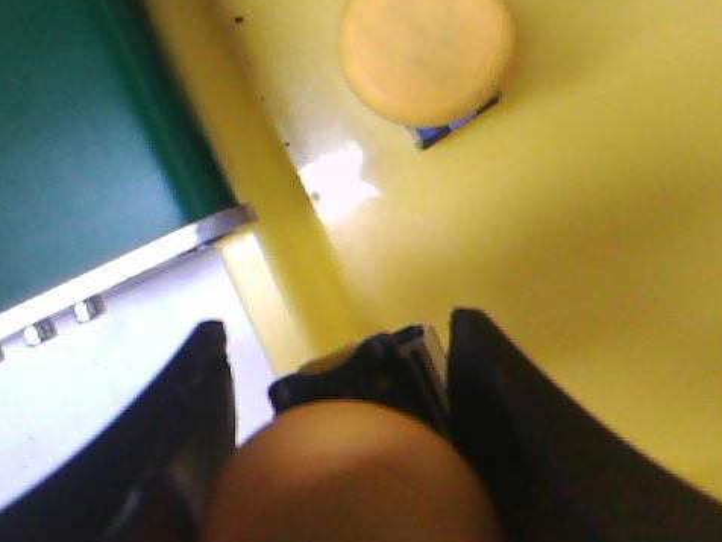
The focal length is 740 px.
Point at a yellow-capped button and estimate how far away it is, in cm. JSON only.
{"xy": [426, 25], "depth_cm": 16.3}
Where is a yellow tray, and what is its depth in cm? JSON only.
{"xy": [627, 211], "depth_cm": 22.8}
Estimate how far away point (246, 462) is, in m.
0.089
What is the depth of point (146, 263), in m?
0.174
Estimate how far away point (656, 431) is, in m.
0.227
